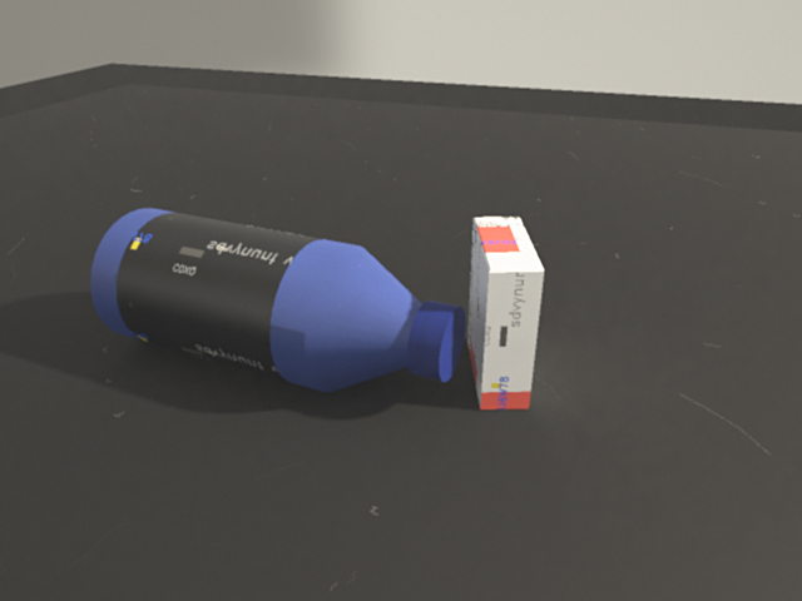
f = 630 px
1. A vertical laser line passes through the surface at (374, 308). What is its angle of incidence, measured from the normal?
about 45°
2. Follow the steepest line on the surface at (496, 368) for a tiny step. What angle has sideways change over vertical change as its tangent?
about 0°
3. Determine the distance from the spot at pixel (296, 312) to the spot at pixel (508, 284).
about 0.079 m
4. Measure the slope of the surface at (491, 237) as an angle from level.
about 0°
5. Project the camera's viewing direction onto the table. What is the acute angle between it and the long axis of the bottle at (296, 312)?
about 65°
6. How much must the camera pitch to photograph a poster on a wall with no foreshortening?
about 30°
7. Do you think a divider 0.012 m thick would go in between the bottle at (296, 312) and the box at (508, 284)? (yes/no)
no
